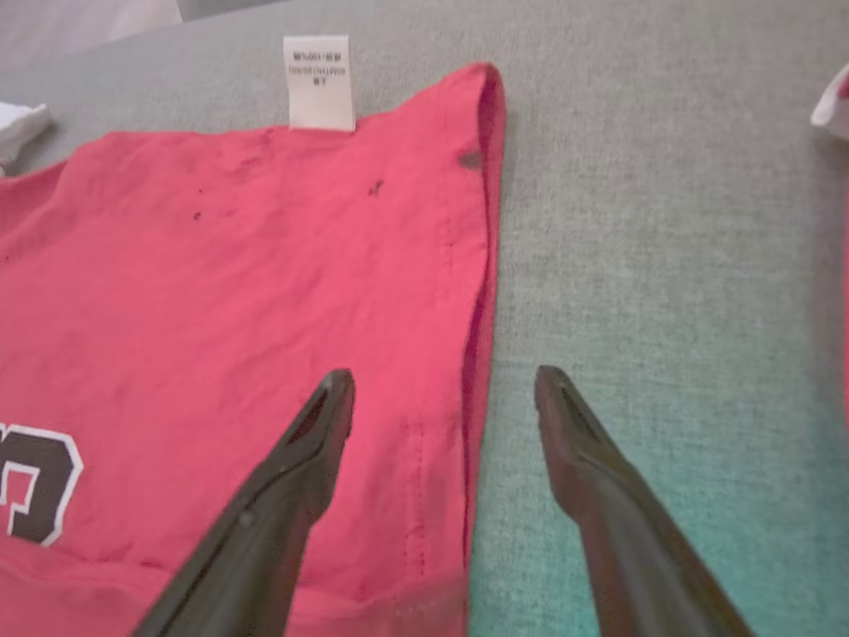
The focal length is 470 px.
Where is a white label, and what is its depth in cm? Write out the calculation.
Location: (318, 82)
Opposite edges: (286, 86), (351, 80)
Span in pixels = √((351 - 286)² + (86 - 80)²) = 65 px
Physical span ≈ 2.7 cm
Distance from the camera = focal length × physical span / span in pixels = 470 × 2.7 / 65 = 19.5 cm
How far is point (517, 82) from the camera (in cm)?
18.3
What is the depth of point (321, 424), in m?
0.095
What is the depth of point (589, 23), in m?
0.189
